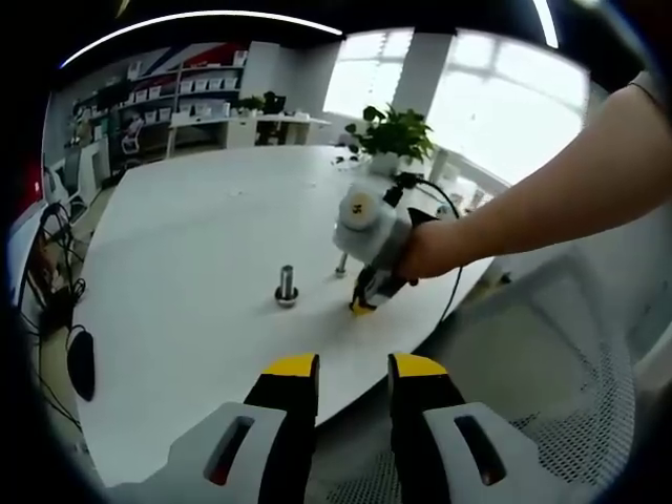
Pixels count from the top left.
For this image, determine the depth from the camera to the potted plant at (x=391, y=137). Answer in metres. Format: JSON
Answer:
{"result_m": 0.893}
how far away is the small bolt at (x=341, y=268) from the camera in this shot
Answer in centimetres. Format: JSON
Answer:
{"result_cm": 40.8}
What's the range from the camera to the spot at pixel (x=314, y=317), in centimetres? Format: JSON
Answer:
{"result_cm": 32.6}
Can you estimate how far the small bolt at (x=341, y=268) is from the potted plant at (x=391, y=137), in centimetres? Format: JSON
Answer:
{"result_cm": 76.8}
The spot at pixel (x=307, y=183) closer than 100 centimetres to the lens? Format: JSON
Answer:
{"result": true}
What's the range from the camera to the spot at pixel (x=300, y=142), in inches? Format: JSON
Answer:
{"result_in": 124.6}
